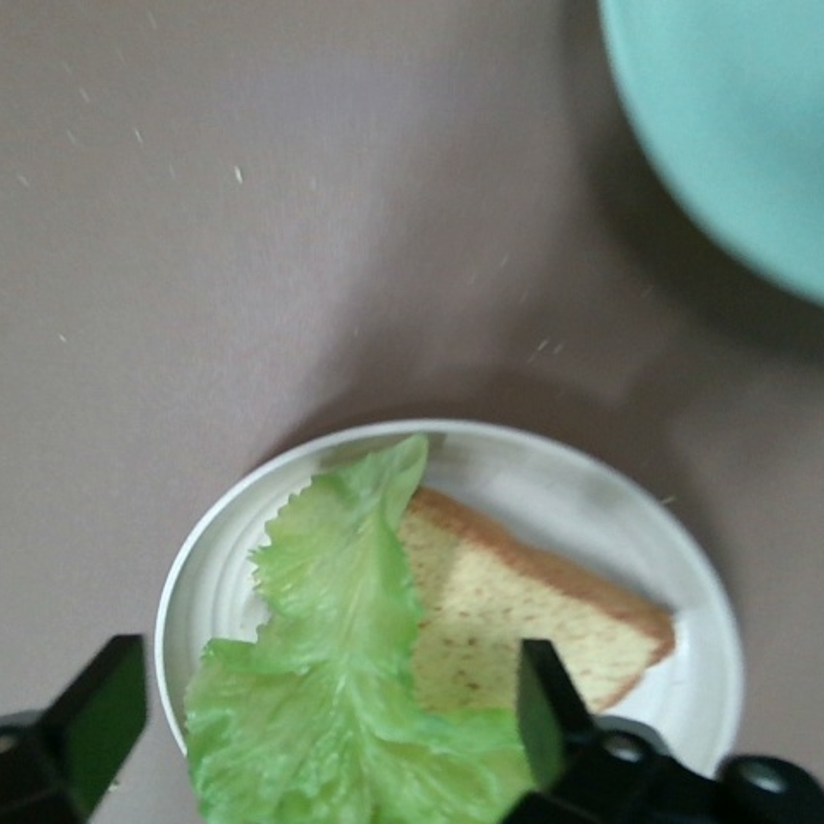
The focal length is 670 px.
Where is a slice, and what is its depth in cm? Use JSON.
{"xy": [515, 618], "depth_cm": 22.3}
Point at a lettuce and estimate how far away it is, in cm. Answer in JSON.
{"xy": [335, 670], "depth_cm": 21.3}
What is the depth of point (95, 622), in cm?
27.3
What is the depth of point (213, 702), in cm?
22.2
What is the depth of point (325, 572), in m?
0.21
